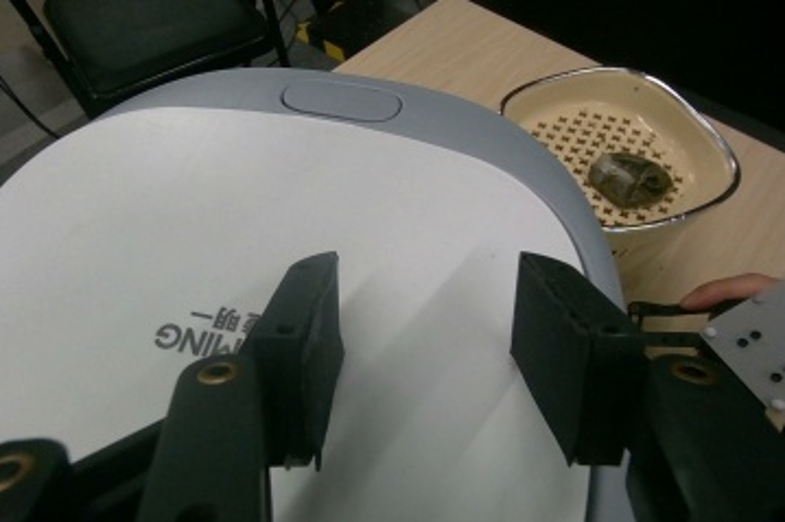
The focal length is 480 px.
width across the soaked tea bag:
5.1 centimetres.
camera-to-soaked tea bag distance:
31.7 centimetres.
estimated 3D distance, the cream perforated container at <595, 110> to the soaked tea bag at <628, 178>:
8.6 centimetres.
